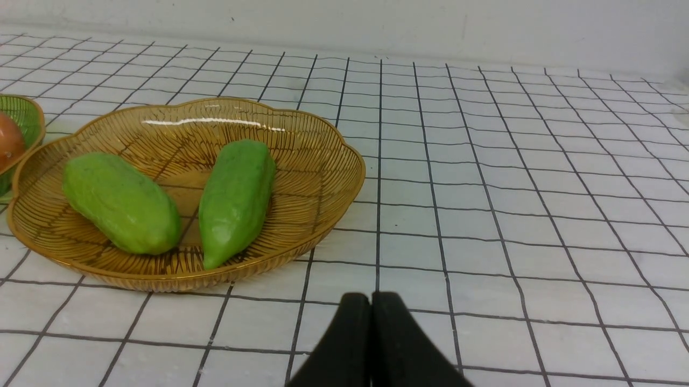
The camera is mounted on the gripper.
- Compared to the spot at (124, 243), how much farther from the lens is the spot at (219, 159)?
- 0.066 m
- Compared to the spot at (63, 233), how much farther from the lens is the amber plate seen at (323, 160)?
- 0.095 m
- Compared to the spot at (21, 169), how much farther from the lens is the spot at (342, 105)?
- 0.240 m
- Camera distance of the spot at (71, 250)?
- 0.335 m
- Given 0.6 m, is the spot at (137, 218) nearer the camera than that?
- Yes
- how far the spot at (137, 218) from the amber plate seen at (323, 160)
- 0.171 m
